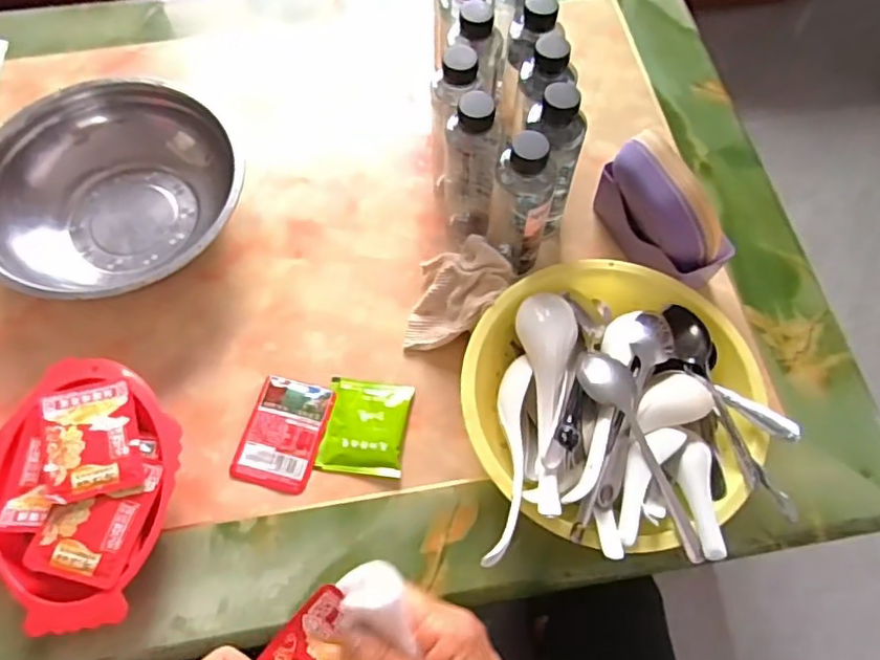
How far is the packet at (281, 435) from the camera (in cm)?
58.4
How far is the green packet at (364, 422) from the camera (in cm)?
58.3
